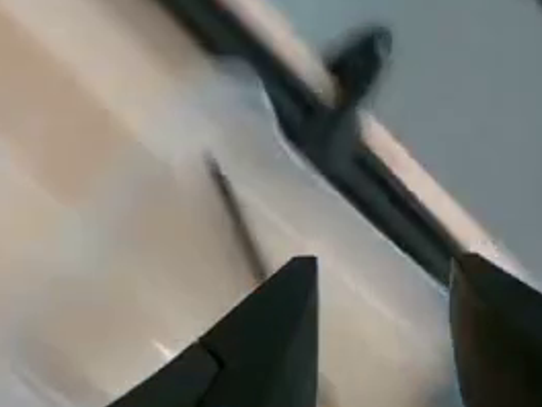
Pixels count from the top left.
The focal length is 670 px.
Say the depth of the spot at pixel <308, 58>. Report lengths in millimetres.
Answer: Roughly 337 mm
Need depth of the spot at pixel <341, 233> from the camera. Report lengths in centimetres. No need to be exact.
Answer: Roughly 34 cm
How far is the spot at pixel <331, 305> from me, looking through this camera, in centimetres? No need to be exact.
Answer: Roughly 33 cm
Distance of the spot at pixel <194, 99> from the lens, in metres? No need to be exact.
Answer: Roughly 0.33 m
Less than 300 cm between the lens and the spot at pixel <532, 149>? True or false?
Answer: True
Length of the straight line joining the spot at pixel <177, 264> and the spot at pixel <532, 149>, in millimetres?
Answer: Roughly 1395 mm
